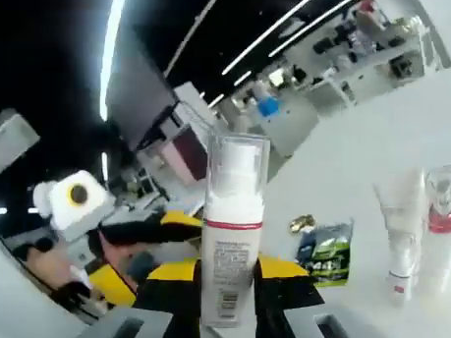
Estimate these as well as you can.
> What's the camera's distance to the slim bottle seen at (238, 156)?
8.8 cm
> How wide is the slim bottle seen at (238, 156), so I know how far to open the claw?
2.7 cm
